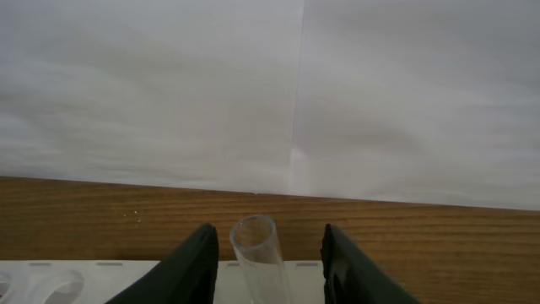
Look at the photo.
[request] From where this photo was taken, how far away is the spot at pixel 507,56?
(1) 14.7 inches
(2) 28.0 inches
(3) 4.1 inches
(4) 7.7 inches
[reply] (4)
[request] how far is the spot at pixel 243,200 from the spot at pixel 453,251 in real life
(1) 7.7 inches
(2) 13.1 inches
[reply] (1)
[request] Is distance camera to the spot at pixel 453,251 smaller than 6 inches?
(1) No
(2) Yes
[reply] (1)
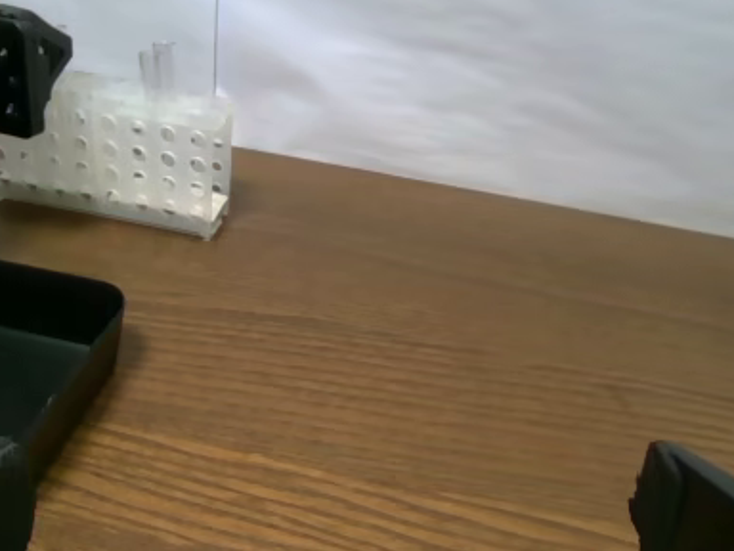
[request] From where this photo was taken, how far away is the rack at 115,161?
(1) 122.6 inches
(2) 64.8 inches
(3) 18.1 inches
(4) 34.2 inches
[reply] (3)
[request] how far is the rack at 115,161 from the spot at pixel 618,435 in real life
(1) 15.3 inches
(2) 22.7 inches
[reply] (1)
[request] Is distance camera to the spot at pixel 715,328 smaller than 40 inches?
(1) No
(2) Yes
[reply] (2)
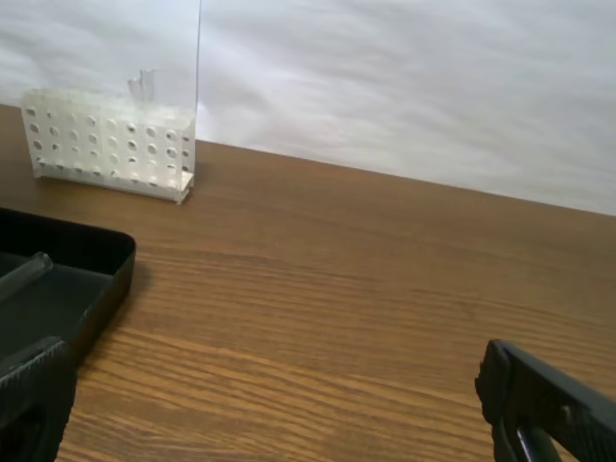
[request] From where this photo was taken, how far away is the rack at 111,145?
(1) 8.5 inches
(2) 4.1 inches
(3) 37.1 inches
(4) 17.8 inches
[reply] (4)
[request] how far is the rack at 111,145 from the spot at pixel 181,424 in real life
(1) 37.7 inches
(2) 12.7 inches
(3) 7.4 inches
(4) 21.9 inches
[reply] (2)
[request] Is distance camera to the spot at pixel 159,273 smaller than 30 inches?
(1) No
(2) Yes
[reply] (2)
